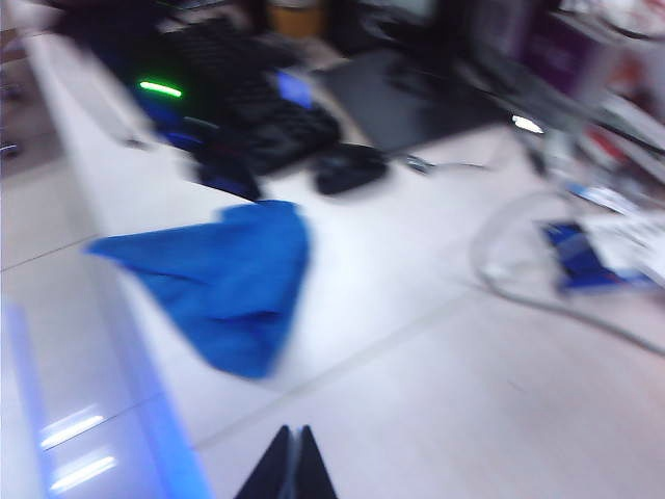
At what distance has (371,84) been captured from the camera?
74.5 centimetres

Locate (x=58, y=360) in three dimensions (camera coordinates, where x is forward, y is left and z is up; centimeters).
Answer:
(123.6, 72.8, -29.2)

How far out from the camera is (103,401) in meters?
1.169

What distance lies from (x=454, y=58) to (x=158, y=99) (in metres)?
0.495

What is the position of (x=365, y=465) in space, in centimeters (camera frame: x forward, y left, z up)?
(41.0, -2.3, -18.7)

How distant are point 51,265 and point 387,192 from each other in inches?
48.58

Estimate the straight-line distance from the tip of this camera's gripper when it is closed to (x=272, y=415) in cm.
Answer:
36.1

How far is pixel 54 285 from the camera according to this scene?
1380 millimetres

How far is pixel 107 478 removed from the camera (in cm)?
106.5

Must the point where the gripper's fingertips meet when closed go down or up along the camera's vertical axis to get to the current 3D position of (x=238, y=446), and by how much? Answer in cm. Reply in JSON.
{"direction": "down", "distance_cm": 13.7}

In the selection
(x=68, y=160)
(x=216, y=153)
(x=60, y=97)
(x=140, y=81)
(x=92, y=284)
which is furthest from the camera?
(x=68, y=160)

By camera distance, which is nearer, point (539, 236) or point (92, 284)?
point (539, 236)

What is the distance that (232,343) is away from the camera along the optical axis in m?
0.465

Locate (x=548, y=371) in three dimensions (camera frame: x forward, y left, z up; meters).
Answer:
(0.466, -0.206, -0.121)

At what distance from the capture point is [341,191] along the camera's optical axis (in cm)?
60.8

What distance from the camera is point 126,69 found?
1.011 ft

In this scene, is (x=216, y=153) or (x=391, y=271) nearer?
(x=216, y=153)

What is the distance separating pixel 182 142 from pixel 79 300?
119.3cm

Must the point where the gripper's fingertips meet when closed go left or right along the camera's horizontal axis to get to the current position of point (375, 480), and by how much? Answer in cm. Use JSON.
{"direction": "right", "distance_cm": 4.0}

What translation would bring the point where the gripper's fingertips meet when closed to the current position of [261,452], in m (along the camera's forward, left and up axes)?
(0.317, 0.058, -0.141)

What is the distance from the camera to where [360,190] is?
614 millimetres

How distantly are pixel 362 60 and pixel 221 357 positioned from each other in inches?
21.73

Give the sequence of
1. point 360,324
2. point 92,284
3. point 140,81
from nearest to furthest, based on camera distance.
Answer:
point 140,81
point 360,324
point 92,284

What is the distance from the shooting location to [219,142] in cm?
34.8

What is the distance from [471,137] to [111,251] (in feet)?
1.634

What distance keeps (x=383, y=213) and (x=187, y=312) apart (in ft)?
0.853

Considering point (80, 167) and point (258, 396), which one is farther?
point (80, 167)
